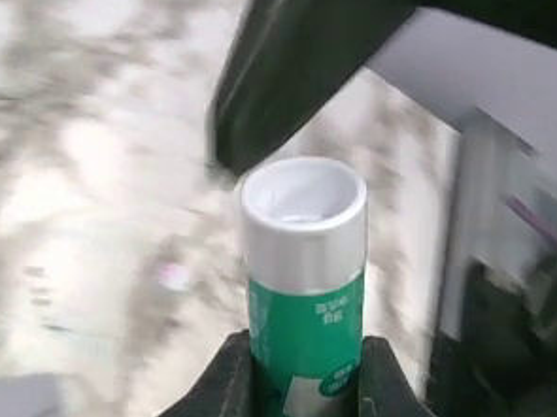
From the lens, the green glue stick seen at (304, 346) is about 12.2 cm away.
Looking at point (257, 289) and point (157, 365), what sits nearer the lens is point (257, 289).
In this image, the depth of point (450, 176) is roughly 70.5 cm.
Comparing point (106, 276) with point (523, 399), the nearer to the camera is point (106, 276).
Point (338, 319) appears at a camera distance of 12.1 cm.
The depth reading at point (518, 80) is 74.2 cm.
